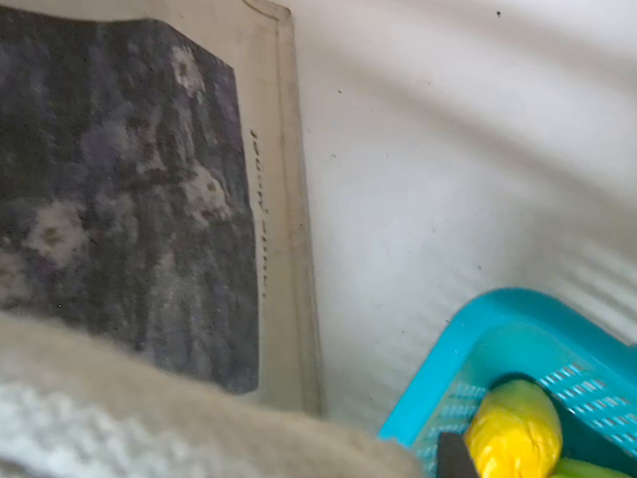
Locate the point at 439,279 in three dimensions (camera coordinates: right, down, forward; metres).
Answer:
(0.081, 0.025, 0.293)

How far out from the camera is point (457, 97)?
31.1cm

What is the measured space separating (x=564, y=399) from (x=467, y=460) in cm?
18.5

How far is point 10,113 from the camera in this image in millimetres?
182

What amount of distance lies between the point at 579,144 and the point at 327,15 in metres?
0.218

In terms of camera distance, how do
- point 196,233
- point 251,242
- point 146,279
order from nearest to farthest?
point 146,279 < point 196,233 < point 251,242

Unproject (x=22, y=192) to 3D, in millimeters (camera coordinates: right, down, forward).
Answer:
(-102, -16, 181)

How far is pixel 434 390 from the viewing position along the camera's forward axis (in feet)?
0.611

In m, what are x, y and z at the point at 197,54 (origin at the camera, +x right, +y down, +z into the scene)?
(-0.062, -0.092, 0.248)

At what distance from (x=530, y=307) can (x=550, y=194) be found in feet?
0.435

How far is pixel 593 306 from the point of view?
0.256 metres

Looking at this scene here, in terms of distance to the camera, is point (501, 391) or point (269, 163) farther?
point (269, 163)

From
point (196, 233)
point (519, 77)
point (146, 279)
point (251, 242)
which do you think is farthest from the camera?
point (519, 77)

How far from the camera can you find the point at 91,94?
0.665 ft

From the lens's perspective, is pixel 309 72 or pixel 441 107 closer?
pixel 441 107

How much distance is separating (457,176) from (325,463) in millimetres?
262

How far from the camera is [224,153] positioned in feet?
0.823

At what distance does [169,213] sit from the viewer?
0.216 m

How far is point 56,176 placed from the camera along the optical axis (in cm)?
19.0

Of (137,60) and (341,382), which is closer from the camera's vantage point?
(137,60)

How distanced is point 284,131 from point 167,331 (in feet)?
0.560

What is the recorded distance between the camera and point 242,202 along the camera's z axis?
25.5 cm
